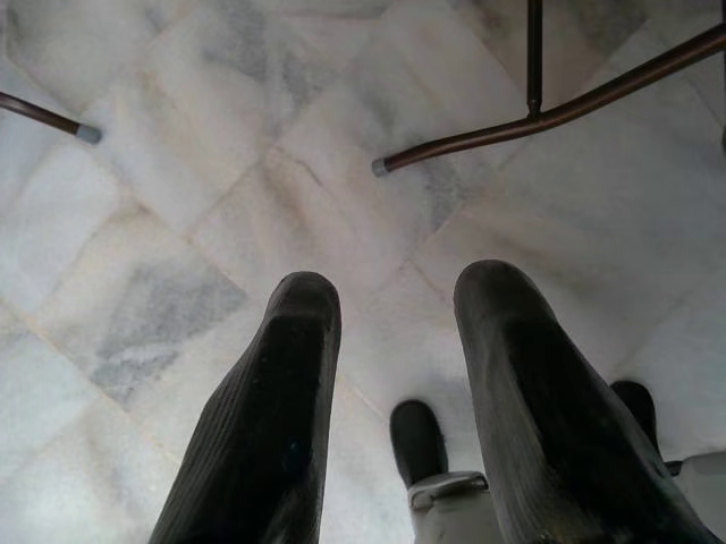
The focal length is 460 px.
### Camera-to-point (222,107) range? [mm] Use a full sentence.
Judging by eye, point (222,107) is 734 mm from the camera.

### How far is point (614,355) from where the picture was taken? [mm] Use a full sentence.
Point (614,355) sits 665 mm from the camera.

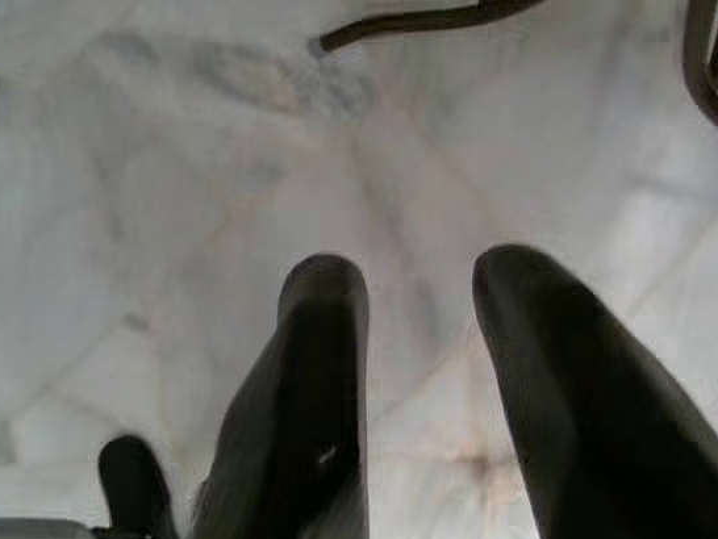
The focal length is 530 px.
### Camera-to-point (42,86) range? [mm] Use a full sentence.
Judging by eye, point (42,86) is 719 mm from the camera.

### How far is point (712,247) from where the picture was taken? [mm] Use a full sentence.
Point (712,247) sits 669 mm from the camera.

